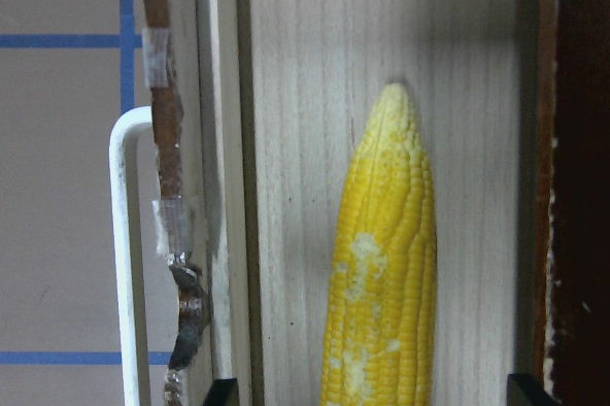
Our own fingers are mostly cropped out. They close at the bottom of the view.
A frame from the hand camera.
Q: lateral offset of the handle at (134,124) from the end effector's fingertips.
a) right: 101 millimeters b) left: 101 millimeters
b)

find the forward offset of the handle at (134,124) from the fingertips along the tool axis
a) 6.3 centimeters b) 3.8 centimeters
a)

